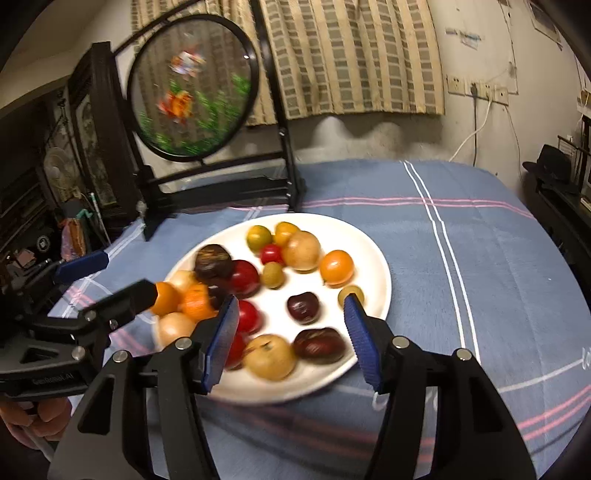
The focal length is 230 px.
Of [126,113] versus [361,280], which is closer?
[361,280]

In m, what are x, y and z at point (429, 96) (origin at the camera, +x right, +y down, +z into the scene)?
(0.493, -0.525, 0.586)

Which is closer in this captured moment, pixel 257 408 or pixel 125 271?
pixel 257 408

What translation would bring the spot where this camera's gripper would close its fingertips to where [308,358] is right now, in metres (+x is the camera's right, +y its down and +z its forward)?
(0.011, 0.049, 0.020)

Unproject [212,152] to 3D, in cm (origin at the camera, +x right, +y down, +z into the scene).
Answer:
(-14.7, -16.2, 37.5)

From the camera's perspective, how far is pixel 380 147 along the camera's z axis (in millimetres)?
874

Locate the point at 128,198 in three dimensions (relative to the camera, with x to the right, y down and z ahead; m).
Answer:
(-1.122, -0.289, 1.239)

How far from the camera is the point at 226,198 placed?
0.428 metres

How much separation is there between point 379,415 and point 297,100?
0.916 meters

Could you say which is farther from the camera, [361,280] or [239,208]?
[239,208]

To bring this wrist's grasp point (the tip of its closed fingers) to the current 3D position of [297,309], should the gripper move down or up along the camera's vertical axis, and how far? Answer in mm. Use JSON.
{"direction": "down", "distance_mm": 25}

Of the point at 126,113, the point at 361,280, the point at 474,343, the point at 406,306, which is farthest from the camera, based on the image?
the point at 126,113

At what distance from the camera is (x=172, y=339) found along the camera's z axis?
0.169 metres

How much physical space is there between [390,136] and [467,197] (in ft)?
2.179

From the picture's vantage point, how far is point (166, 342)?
0.555 feet

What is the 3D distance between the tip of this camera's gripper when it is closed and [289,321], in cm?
9.4

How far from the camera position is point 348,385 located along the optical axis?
15.1cm

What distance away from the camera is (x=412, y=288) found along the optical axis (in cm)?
20.8

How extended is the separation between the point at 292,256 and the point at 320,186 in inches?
9.13

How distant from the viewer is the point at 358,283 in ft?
0.735

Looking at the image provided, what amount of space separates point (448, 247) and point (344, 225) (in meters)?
0.137

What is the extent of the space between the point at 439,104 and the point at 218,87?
742 mm

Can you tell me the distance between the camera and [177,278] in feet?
0.770

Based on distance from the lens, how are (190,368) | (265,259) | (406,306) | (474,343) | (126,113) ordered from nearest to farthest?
(190,368) → (474,343) → (406,306) → (265,259) → (126,113)

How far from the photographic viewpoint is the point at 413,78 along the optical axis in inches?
22.74

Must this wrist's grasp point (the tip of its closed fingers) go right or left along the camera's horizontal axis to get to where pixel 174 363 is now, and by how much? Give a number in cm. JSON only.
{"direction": "left", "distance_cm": 4.2}

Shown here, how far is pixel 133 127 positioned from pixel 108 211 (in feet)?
4.750
